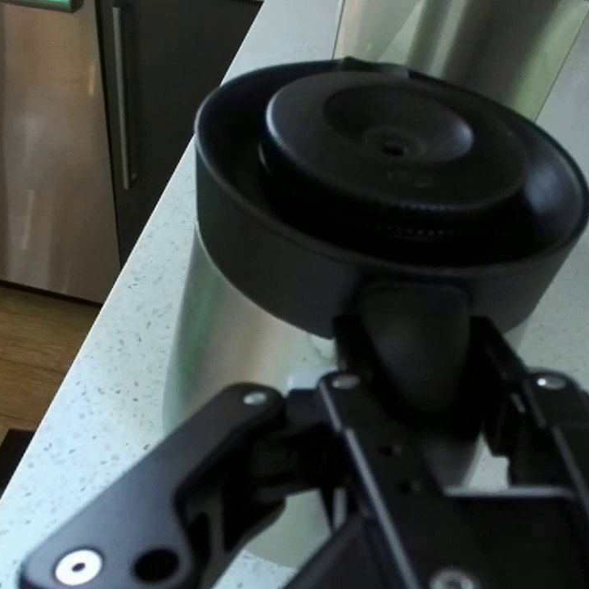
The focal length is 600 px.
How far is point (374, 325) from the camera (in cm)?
14.7
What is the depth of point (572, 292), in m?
0.474
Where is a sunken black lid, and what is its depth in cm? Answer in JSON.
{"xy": [381, 181], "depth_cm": 15.8}
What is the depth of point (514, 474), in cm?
13.1
